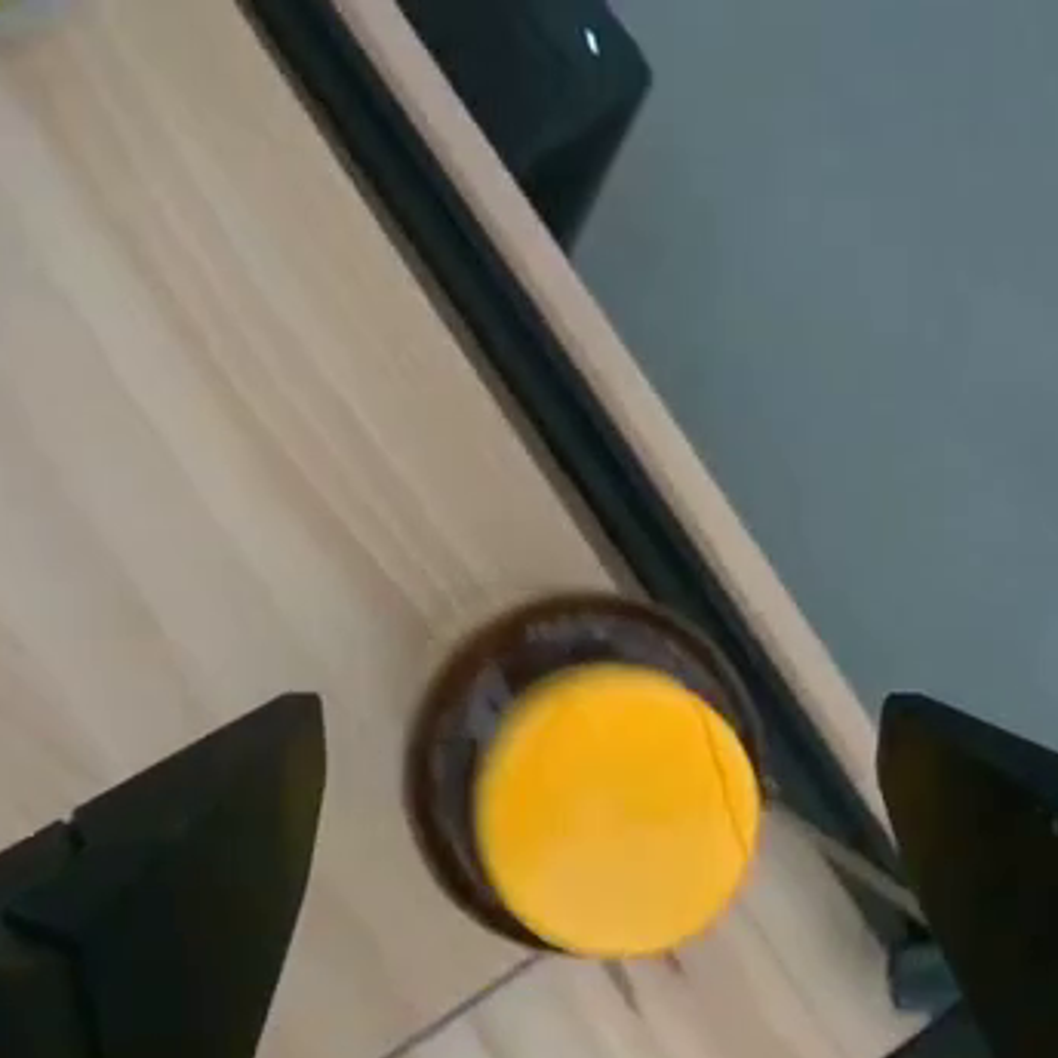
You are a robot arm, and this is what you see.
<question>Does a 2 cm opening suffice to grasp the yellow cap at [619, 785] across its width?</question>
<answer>no</answer>
